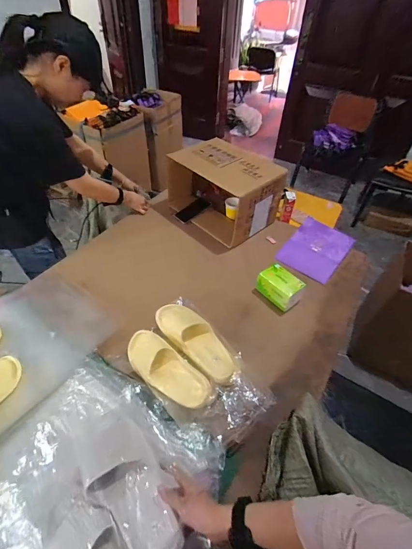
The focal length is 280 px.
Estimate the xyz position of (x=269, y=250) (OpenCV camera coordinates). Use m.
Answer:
(0.242, -0.093, 1.078)

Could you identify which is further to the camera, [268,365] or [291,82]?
[291,82]

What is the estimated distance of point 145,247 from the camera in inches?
42.07

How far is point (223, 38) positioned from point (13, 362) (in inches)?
102.49

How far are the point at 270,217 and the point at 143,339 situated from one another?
69.6 centimetres

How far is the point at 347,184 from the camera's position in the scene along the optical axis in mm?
2061

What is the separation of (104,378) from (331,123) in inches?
77.22

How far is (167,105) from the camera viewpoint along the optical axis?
1870 mm

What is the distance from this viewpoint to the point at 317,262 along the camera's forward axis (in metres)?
1.011

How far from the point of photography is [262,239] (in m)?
1.096

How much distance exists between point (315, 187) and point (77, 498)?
232.1 centimetres

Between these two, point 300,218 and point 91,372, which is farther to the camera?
point 300,218

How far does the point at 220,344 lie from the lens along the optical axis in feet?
2.333

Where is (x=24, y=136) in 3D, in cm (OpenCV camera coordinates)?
(-53.8, -41.2, 84.2)

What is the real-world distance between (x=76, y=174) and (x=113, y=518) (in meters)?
0.916

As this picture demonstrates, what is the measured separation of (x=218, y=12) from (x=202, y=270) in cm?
216.9

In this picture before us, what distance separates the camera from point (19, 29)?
720mm

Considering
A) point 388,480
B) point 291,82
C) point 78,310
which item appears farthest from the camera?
point 291,82

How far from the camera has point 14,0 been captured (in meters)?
1.651

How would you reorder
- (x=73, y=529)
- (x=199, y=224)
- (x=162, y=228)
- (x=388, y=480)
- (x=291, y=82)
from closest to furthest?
(x=73, y=529) → (x=388, y=480) → (x=162, y=228) → (x=199, y=224) → (x=291, y=82)

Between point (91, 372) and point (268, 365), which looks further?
point (268, 365)

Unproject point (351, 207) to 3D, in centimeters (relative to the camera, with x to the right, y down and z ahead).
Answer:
(95.2, -44.1, 185.2)

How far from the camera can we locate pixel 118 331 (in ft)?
3.477
